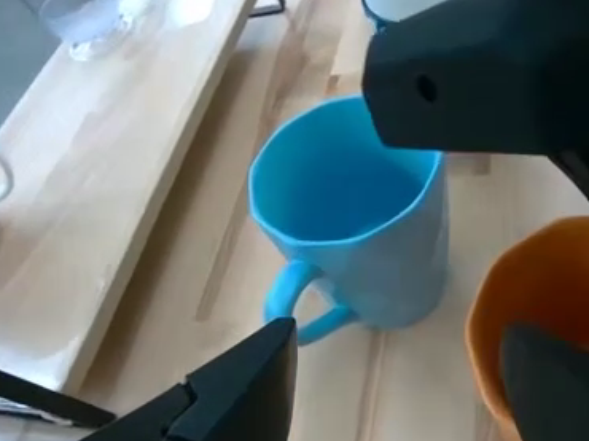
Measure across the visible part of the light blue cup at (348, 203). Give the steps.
Actual size ≈ 11.4 cm
Edge pixels: (335, 98), (365, 324)
Size in the image = √((365 − 335)² + (324 − 98)²) = 228 px
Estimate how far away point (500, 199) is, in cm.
31.0
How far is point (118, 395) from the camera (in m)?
0.31
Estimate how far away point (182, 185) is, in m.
0.39
